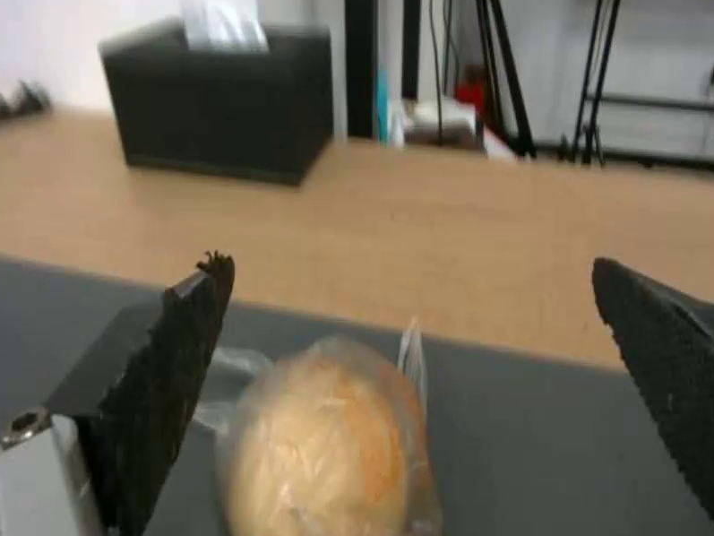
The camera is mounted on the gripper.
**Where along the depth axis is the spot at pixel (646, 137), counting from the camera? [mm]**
2475 mm

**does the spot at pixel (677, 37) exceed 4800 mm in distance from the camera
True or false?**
False

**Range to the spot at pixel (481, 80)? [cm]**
247.6 cm

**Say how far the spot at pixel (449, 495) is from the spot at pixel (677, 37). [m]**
2.851 m

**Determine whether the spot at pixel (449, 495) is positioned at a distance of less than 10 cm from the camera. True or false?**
False

